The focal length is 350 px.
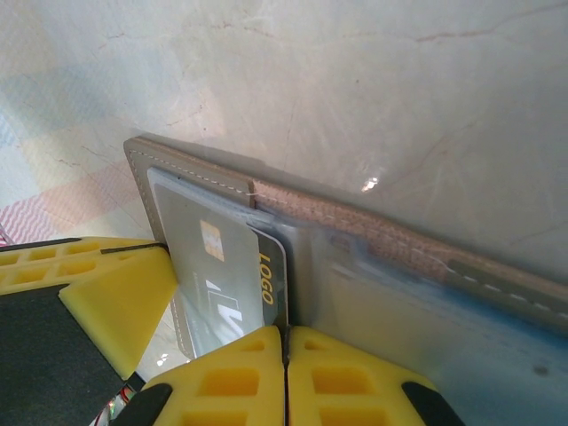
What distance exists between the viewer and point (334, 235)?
0.070 m

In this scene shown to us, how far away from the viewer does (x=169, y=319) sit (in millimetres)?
182

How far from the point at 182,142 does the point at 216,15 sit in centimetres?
3.7

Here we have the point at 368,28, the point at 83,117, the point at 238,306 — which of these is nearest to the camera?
the point at 368,28

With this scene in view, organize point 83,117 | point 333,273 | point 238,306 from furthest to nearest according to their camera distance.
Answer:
point 83,117
point 238,306
point 333,273

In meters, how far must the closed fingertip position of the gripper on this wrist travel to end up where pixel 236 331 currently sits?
0.022

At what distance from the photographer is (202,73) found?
7.8cm

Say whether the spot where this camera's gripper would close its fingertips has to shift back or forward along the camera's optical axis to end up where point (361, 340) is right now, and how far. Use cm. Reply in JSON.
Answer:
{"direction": "back", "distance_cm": 1.8}

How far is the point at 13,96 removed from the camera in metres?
0.174

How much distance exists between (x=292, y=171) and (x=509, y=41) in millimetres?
43

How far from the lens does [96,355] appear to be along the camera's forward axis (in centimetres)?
10.0

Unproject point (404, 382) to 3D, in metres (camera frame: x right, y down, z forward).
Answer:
(0.022, 0.030, 0.062)

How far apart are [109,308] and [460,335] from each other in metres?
0.092

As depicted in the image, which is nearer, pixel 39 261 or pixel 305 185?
pixel 305 185

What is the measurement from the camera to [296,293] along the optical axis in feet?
0.273

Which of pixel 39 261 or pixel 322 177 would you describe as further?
pixel 39 261

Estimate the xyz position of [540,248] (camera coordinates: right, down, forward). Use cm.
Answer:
(3.8, 0.5, 5.0)

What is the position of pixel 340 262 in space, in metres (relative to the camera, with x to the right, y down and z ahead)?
(0.012, 0.010, 0.071)

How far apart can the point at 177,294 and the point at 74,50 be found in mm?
92

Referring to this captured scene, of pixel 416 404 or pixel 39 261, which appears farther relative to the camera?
pixel 39 261

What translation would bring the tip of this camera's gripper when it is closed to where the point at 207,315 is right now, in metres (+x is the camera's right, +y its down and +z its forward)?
(-0.027, 0.001, 0.030)

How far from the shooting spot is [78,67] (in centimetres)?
11.5

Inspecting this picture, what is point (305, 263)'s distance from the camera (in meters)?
0.078

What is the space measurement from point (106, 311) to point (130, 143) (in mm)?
53

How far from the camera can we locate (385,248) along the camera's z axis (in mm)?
64

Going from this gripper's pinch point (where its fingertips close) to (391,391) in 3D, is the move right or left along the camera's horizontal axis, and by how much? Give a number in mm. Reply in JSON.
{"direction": "right", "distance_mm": 18}
